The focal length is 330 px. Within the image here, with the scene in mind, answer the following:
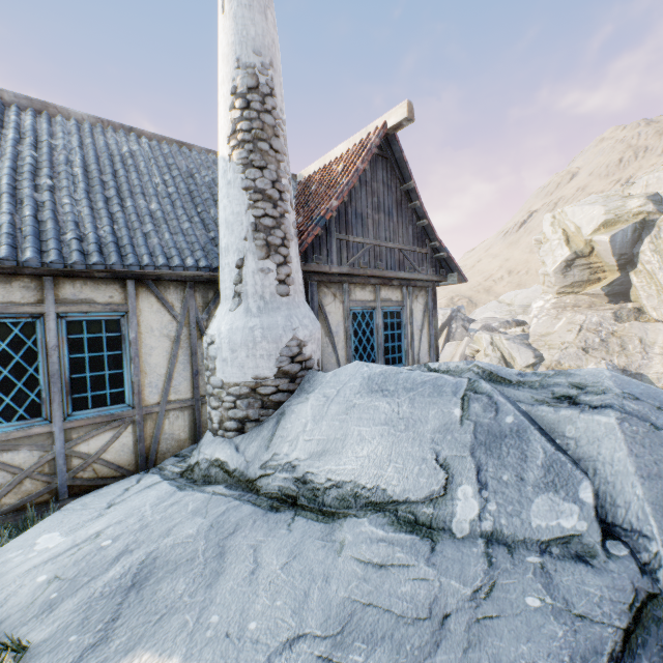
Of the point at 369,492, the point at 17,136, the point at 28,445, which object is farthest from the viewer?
the point at 17,136

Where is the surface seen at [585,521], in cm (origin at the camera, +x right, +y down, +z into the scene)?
(179, 134, 234)

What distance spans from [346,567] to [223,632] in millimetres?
857

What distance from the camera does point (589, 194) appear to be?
64.1 m

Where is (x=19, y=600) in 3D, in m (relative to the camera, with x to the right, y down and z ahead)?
(-2.22, 1.91, 2.36)

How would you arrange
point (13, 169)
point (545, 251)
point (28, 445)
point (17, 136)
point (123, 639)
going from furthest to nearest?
point (545, 251) > point (17, 136) > point (13, 169) > point (28, 445) > point (123, 639)

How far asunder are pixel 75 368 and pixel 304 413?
2967 mm

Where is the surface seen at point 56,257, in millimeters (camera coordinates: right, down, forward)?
(-3069, -827, 3699)

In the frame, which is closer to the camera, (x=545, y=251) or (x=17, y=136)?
(x=17, y=136)

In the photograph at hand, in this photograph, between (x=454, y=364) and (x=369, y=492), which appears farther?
(x=454, y=364)

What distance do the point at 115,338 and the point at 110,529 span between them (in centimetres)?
242

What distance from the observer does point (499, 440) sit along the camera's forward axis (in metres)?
2.94

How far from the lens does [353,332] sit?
20.8 ft

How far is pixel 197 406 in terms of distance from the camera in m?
5.09

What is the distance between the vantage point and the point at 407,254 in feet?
23.4

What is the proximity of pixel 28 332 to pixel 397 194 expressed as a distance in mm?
6485

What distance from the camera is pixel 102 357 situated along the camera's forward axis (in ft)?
14.3

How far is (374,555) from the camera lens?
242 cm

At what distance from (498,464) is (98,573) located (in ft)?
10.6

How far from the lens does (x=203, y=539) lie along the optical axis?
276cm

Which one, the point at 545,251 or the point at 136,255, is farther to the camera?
the point at 545,251

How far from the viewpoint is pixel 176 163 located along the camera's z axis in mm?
6414

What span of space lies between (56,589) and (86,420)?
230 cm
